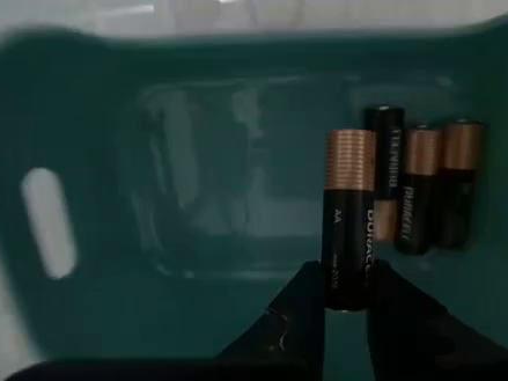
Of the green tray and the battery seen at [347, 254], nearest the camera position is the battery.
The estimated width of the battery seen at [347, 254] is 13 millimetres.
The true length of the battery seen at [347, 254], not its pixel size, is 45 millimetres.
